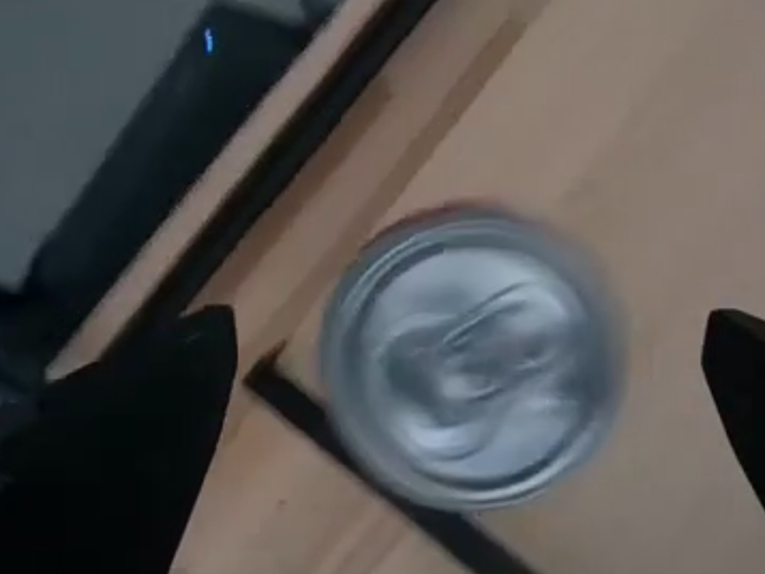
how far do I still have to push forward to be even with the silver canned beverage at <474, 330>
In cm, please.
roughly 1.9cm
